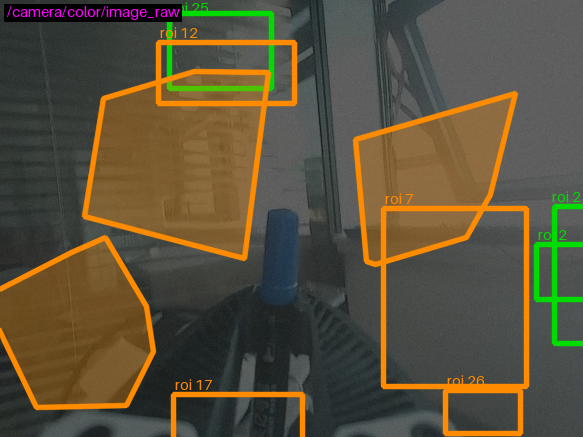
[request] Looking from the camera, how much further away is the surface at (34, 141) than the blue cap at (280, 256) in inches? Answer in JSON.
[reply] {"answer_in": 20.8}
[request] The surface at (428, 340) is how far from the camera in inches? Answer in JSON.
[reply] {"answer_in": 28.0}
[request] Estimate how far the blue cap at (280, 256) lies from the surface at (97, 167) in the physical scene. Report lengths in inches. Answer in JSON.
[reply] {"answer_in": 26.6}
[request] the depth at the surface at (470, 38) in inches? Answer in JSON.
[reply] {"answer_in": 36.3}
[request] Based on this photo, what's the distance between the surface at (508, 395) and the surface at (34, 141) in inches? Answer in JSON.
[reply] {"answer_in": 31.8}
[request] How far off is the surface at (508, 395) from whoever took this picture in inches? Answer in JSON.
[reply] {"answer_in": 23.1}
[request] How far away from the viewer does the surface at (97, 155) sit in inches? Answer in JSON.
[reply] {"answer_in": 27.4}
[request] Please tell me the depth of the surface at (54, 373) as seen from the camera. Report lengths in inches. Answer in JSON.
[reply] {"answer_in": 26.5}
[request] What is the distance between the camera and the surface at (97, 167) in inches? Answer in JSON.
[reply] {"answer_in": 27.5}
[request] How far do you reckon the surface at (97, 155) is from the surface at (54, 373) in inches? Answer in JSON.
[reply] {"answer_in": 14.5}
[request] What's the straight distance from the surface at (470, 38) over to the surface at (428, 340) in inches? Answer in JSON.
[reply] {"answer_in": 26.3}
